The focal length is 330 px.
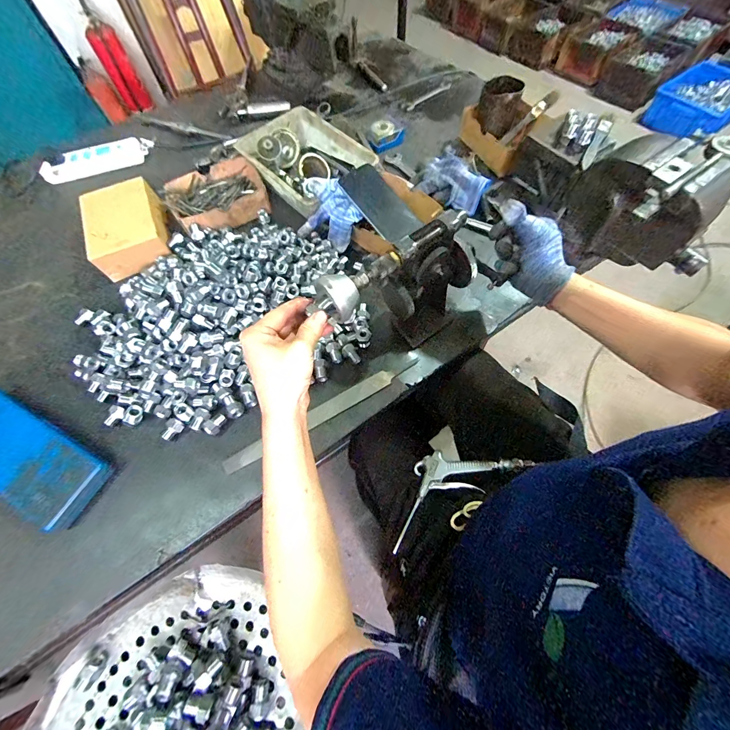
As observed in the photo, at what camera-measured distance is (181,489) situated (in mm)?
431

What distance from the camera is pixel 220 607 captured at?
0.405m

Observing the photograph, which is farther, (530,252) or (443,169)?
(443,169)

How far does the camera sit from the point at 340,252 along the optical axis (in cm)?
58.4

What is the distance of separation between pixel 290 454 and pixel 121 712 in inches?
15.20

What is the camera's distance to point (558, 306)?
1.380 feet

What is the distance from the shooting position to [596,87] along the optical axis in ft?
6.007

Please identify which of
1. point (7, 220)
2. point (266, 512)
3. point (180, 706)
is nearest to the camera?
point (266, 512)

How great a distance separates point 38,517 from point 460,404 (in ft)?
1.963

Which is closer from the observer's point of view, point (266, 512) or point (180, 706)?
point (266, 512)

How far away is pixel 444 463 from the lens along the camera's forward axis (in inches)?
21.47

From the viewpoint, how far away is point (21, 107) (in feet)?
4.911

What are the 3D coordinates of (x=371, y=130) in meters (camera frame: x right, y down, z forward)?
(0.015, -0.514, 0.722)

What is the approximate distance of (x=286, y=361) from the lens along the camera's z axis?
0.989ft

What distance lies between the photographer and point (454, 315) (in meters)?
0.526

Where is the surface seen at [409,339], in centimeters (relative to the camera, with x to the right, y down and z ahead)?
(6.9, -4.1, 51.1)

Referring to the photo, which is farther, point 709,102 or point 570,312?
point 709,102

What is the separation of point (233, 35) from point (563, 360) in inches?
72.34

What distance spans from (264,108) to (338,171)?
0.336 m

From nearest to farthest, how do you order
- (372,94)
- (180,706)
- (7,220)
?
(180,706)
(7,220)
(372,94)

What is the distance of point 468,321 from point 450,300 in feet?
0.144

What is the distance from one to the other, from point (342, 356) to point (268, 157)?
458 mm

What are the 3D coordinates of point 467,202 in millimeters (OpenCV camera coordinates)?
(193, -307, 622)
